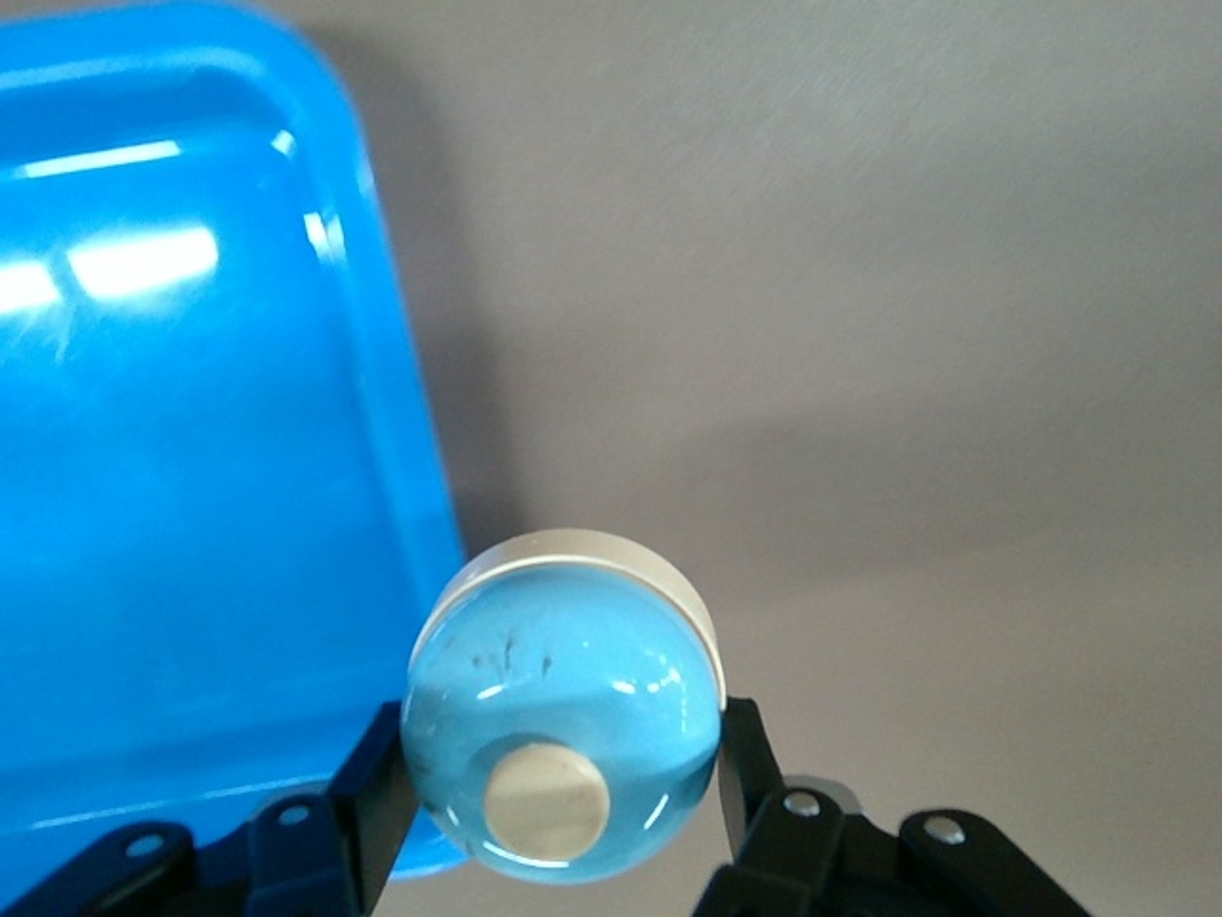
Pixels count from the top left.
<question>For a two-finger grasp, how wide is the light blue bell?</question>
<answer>5.6 centimetres</answer>
